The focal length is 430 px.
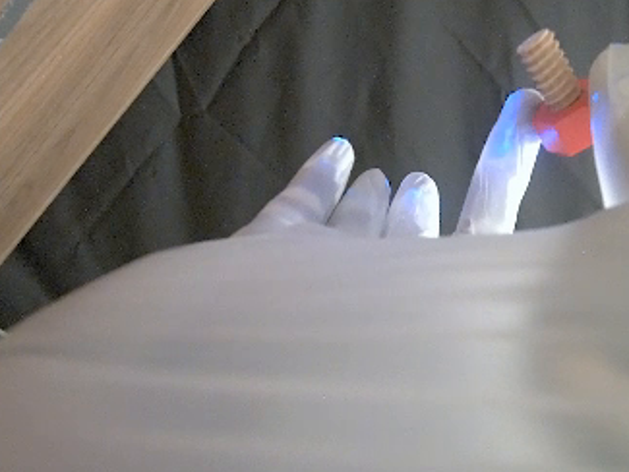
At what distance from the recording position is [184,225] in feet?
1.999

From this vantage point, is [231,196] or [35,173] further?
[231,196]

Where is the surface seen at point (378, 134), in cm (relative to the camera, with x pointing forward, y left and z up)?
(55.3, -8.5, 12.2)

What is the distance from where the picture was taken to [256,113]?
22.03 inches

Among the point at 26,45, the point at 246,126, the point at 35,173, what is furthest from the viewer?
the point at 246,126

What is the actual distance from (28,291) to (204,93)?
316 mm

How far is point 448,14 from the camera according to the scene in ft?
1.676

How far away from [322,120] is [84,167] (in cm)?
27.6

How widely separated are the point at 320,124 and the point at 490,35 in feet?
0.817

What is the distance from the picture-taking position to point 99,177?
23.32 inches

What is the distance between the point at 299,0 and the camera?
1.701 ft

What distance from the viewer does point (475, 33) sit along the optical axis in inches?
20.40

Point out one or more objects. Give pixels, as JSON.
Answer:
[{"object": "screw", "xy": [552, 91]}]

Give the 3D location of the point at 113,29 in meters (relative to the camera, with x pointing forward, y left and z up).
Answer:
(0.406, 0.159, 0.160)

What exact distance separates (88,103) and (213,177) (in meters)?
0.152

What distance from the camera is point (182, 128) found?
57.3 cm

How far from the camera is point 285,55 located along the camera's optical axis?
0.537 meters

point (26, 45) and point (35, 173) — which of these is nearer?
point (26, 45)
